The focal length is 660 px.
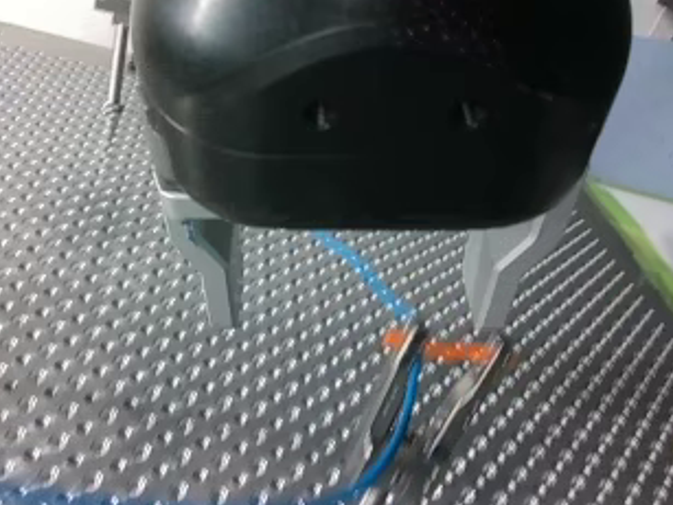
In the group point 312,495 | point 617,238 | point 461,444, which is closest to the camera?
point 312,495

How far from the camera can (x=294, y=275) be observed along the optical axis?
50.1cm

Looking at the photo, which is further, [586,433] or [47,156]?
[47,156]

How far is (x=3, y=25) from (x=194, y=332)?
1.691 ft

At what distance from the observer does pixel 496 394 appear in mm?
458

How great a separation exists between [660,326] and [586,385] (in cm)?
15.8

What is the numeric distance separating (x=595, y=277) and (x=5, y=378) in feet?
1.740

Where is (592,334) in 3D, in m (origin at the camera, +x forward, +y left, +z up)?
(0.567, -0.213, -0.069)

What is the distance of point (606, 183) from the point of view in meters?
0.916

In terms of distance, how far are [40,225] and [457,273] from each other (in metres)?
0.336

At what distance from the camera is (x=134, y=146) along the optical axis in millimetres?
592

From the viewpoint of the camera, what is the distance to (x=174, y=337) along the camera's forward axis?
16.02 inches

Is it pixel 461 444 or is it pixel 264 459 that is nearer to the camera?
pixel 264 459

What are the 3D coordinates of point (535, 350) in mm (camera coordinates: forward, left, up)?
(521, -153, -75)

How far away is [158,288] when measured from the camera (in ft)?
1.434

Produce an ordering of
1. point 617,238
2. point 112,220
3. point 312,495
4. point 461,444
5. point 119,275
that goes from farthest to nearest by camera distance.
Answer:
point 617,238, point 112,220, point 119,275, point 461,444, point 312,495

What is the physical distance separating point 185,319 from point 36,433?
0.123 metres

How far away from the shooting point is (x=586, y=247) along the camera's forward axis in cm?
71.3

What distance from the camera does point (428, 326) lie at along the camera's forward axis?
1.646 ft

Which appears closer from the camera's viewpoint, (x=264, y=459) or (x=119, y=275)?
(x=264, y=459)

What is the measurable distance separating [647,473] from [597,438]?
36 millimetres

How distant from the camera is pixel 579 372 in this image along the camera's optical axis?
1.682 ft

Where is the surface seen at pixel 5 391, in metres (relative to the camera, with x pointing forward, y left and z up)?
(0.334, 0.170, -0.071)
